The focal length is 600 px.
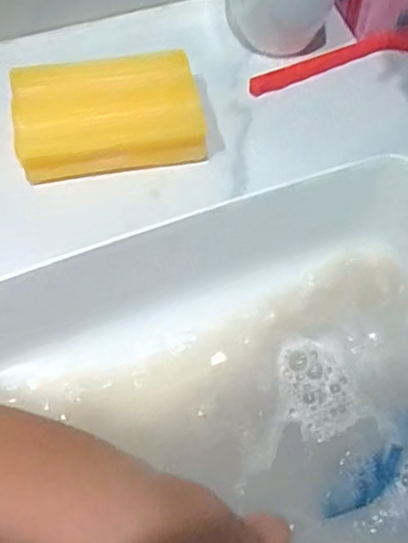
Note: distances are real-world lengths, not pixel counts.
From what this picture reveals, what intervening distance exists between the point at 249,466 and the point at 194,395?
0.176 feet

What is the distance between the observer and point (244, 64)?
0.414 m

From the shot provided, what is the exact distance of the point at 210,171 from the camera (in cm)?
36.7

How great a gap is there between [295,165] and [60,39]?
19.4 centimetres

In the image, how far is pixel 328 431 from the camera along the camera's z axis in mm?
348

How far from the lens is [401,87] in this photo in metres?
0.413

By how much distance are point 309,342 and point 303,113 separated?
0.147 m

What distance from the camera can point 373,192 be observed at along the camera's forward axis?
1.235ft

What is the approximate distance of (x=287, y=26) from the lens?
0.407 m

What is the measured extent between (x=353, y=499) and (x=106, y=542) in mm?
170

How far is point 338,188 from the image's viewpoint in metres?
0.374

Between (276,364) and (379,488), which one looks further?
(276,364)

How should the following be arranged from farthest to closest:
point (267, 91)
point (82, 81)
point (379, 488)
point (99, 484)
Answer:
1. point (267, 91)
2. point (82, 81)
3. point (379, 488)
4. point (99, 484)

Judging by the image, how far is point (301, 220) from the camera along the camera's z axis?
0.379 meters

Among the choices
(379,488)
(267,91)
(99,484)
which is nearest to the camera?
(99,484)

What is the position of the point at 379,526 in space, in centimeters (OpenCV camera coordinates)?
(9.6, 14.0, 31.7)

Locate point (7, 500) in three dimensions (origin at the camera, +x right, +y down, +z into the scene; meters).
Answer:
(-0.069, 0.080, 0.208)

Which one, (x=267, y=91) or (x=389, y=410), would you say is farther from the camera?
(x=267, y=91)

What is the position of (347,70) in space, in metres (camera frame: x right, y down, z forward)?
(0.098, -0.137, 0.417)

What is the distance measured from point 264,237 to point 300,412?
11.0 cm

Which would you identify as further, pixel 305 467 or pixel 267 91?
pixel 267 91

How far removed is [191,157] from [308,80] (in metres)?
0.106

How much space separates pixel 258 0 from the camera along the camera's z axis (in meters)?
0.393
